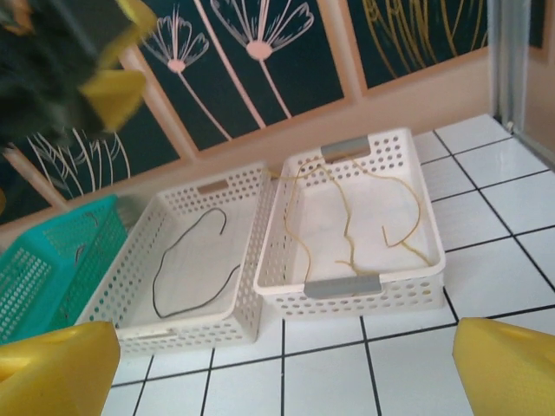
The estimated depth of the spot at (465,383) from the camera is 89 mm.
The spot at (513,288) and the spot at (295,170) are 361 mm apart.
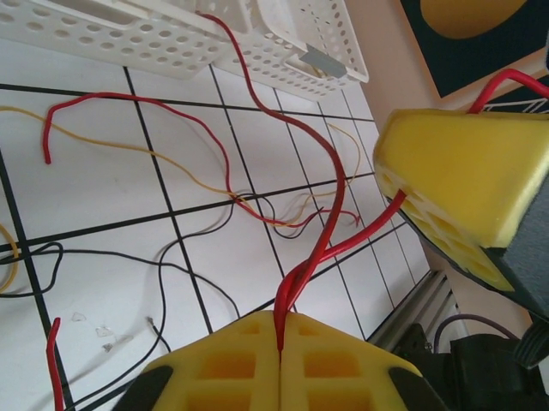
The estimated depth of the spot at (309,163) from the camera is 436 mm.
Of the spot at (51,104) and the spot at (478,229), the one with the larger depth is the spot at (51,104).
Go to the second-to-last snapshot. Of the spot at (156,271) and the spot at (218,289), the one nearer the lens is the spot at (218,289).
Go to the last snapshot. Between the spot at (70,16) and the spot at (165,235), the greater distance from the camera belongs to the spot at (165,235).
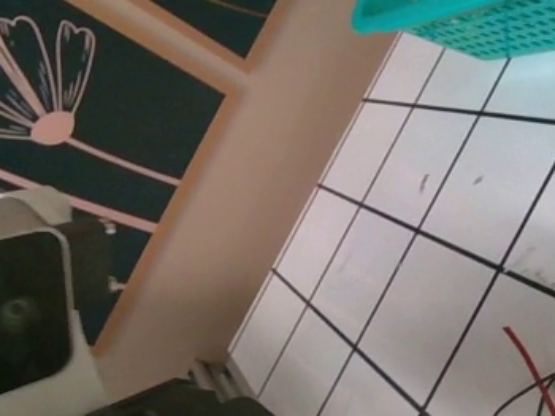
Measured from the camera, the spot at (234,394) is 637 mm away.
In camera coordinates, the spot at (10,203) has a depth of 160 mm.
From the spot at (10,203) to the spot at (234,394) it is 514 mm.
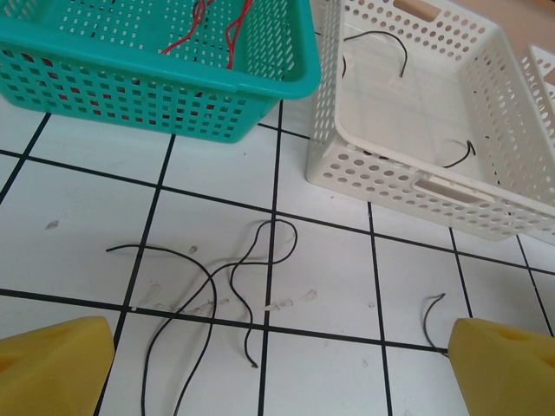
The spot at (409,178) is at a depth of 297 mm.
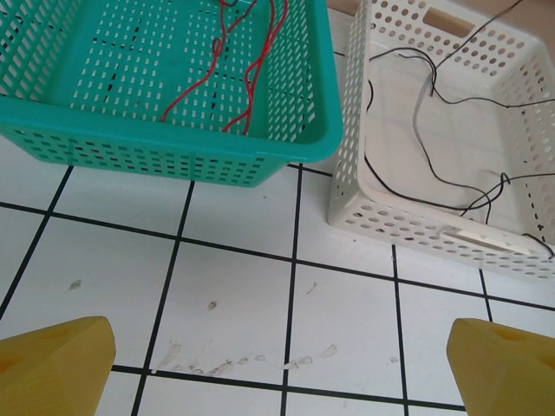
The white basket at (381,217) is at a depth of 284 mm.
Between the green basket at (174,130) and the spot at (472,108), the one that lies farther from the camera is the spot at (472,108).
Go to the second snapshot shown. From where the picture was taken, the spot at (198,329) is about 254 mm away.
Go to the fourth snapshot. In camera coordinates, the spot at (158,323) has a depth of 232 mm.
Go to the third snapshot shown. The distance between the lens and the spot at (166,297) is 708 mm.
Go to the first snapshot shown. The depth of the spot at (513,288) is 366 mm.
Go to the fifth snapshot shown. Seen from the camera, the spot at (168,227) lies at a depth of 283 mm.
